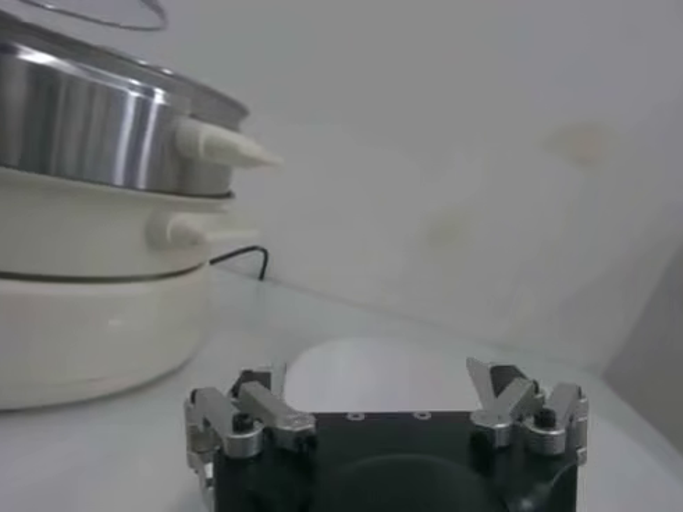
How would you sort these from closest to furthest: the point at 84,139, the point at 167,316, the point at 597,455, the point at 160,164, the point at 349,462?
the point at 349,462, the point at 84,139, the point at 160,164, the point at 167,316, the point at 597,455

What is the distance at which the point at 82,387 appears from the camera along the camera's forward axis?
292mm

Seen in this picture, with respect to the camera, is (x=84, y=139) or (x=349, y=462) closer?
(x=349, y=462)

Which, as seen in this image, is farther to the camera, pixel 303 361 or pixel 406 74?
pixel 406 74

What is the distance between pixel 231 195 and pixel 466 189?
0.406 meters

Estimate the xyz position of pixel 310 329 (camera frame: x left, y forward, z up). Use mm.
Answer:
(37, 562, -89)

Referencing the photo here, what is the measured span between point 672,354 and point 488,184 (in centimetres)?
37.7

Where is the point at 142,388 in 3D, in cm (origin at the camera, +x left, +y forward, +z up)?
(15.0, 34.9, -10.0)

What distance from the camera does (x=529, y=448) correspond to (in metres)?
0.146

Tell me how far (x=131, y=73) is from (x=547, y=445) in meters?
0.274

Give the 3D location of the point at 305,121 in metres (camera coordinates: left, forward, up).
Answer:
(0.054, 0.703, 0.204)

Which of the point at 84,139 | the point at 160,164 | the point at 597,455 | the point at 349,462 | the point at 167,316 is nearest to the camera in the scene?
the point at 349,462

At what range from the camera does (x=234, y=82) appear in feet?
2.326

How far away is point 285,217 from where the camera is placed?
2.323 ft

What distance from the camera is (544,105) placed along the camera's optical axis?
64.1 centimetres

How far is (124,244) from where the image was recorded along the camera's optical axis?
0.281 meters

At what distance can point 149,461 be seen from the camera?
27.4 centimetres

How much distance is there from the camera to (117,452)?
275 mm

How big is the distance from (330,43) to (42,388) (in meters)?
0.593

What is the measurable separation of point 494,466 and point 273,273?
0.605 m

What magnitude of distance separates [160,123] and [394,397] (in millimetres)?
299

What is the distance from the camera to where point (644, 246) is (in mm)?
650
